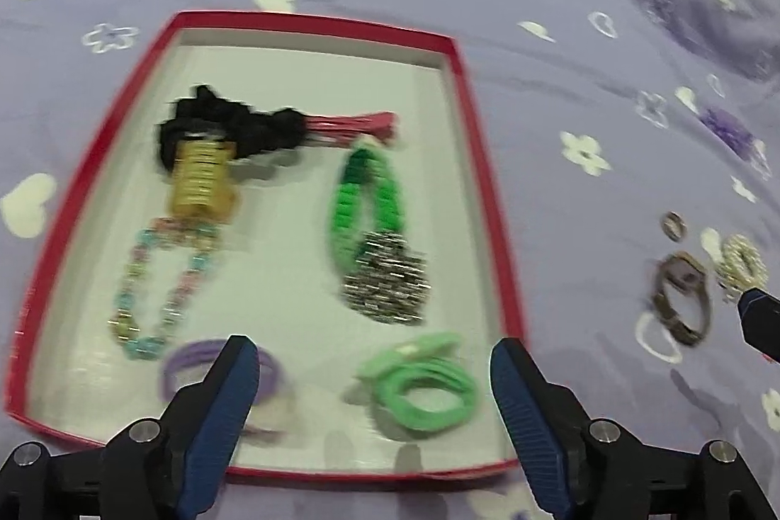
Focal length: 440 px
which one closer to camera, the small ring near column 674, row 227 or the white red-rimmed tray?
white red-rimmed tray
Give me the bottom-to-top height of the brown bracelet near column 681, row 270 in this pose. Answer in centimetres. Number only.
1.9
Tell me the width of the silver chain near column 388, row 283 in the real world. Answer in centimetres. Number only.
3.7
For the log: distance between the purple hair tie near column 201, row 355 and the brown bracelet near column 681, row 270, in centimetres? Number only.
29.4
